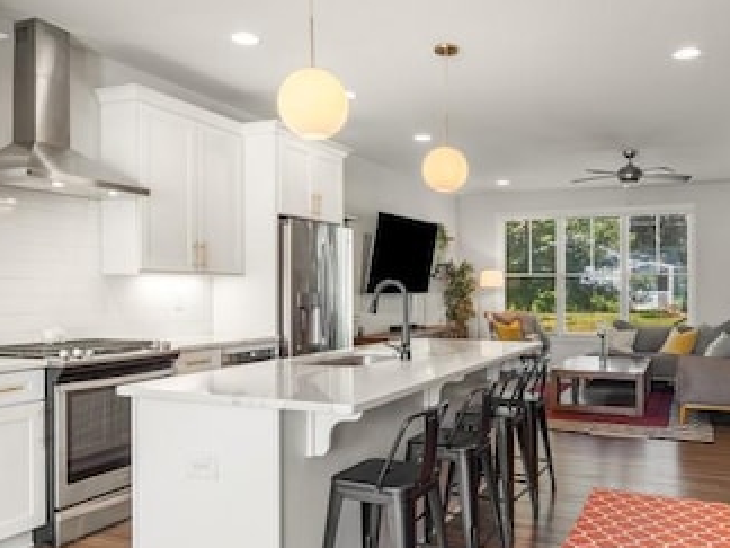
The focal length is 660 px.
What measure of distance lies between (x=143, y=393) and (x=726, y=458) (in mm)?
4117

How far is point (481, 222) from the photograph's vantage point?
994 cm

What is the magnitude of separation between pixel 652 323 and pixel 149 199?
6.81 m

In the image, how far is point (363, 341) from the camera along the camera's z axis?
262 inches

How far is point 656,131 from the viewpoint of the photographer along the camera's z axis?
5.95m

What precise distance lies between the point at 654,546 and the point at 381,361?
1.59 m

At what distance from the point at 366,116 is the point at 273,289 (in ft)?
5.66

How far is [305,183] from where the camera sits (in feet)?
18.2

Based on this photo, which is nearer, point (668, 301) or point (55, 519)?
point (55, 519)

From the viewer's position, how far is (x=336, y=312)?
577cm

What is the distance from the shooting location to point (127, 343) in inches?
161

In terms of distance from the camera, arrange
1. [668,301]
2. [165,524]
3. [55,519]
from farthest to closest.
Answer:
1. [668,301]
2. [55,519]
3. [165,524]

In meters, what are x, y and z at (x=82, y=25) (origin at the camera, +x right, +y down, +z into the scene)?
(-1.58, -1.41, 4.05)

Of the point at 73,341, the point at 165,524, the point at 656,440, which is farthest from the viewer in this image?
the point at 656,440

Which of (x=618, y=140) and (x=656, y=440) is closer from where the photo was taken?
(x=656, y=440)

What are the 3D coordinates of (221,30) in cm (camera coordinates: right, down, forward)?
(-80, -140, 400)

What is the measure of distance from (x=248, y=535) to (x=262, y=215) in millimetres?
3265

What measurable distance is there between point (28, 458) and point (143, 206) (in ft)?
5.46

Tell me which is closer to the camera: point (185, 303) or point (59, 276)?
point (59, 276)

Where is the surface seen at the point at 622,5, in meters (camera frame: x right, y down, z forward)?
(1.37, -1.42, 3.39)

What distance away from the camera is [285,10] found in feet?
12.0

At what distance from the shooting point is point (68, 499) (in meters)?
3.53

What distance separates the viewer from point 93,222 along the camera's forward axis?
4454mm
